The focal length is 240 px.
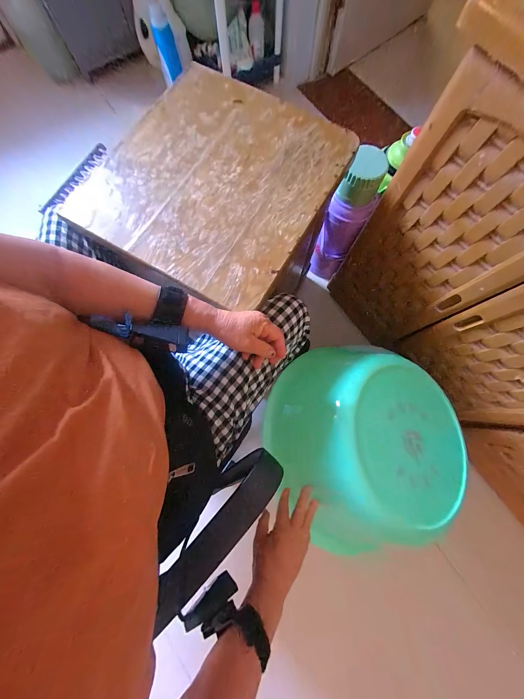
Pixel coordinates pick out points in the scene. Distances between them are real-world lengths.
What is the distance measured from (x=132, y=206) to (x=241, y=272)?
9.33 inches

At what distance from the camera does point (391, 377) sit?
0.489 meters

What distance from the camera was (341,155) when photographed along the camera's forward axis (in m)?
0.454

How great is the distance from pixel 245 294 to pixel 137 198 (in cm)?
27.6

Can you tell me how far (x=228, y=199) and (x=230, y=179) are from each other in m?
0.045

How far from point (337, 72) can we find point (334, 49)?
0.678 feet

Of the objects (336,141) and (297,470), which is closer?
(336,141)

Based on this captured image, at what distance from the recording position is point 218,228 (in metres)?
0.421

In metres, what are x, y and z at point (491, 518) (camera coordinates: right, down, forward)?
(0.964, 0.710, 1.019)

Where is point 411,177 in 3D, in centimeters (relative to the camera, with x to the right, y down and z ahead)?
(27.2, -31.1, 44.1)

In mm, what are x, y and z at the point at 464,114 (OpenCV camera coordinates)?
(273, -315, 326)

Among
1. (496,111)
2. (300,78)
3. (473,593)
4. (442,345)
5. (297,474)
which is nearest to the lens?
(496,111)

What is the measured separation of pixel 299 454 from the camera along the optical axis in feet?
1.866

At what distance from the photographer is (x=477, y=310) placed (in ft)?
1.580

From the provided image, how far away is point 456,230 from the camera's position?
0.428 metres

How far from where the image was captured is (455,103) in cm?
32.6

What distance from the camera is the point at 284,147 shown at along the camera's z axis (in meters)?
0.456

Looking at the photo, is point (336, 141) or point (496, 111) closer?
point (496, 111)

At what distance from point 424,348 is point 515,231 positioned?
0.359m

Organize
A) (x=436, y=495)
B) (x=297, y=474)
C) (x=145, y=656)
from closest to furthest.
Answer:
(x=145, y=656), (x=436, y=495), (x=297, y=474)

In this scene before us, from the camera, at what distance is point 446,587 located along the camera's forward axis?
40.06 inches

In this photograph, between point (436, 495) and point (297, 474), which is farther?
point (297, 474)

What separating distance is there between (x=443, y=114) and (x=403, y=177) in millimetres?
104
